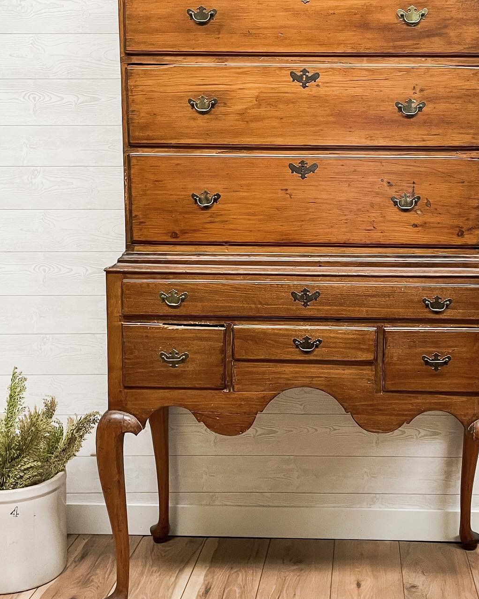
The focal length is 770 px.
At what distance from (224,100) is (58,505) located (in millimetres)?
1301

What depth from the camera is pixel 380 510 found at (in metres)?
2.56

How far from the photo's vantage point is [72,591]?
7.50 ft

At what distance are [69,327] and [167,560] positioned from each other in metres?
0.81

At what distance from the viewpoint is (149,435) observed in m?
2.63

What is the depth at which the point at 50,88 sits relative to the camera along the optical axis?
247 cm

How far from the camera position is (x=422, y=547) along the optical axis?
8.21 feet

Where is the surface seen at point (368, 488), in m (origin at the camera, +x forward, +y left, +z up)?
(2.56, -0.43, -0.62)

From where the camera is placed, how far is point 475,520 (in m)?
2.54

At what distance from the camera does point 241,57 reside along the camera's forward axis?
1929 millimetres

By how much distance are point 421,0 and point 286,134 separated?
1.53 ft

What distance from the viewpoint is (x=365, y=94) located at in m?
1.91

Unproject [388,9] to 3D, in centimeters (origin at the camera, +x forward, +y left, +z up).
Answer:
(187, -37, 72)

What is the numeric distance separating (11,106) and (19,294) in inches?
24.1

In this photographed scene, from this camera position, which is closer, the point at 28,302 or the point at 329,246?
the point at 329,246

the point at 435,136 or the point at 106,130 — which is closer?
the point at 435,136

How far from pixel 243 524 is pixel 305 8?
166cm

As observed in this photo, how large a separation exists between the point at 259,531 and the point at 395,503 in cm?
46

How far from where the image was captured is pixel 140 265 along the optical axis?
2003mm

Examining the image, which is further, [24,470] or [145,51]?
[24,470]

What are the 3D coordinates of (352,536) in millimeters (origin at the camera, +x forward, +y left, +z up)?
(2577, -376, -784)
